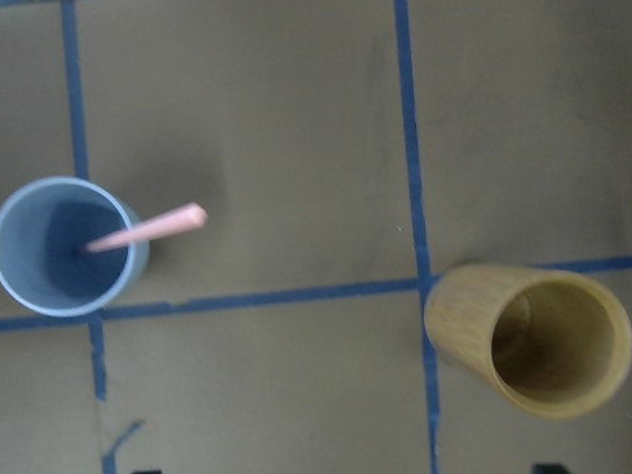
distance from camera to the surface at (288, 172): 0.44 m.
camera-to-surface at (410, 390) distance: 0.45 m.
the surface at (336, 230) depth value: 0.45 m.
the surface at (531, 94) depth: 0.46 m.
